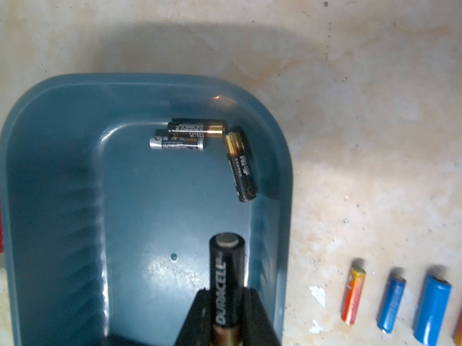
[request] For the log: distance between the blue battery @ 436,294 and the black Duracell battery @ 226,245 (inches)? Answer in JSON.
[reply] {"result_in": 7}
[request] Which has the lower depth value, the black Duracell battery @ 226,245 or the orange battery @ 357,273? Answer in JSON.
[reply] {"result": "black Duracell battery"}
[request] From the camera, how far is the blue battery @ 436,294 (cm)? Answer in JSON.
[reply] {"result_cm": 16}
